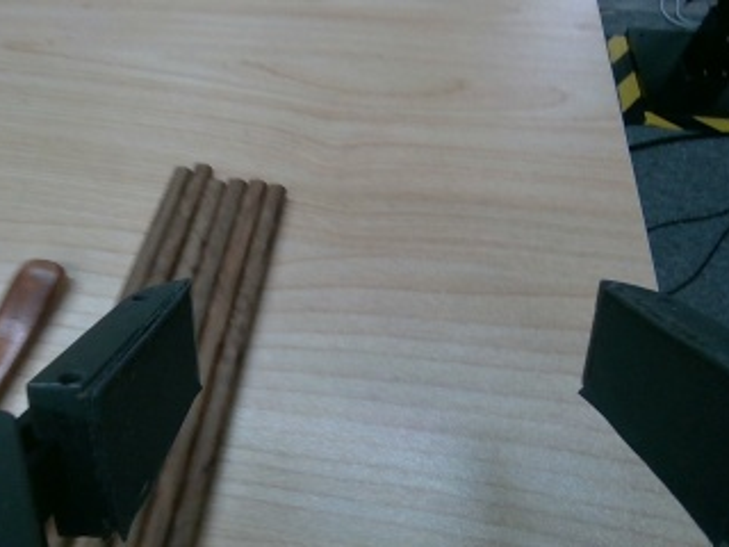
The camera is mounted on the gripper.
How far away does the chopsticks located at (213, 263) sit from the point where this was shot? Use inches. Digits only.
6.1
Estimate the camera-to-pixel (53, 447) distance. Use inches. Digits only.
2.4
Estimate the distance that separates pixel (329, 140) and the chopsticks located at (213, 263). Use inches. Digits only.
2.8
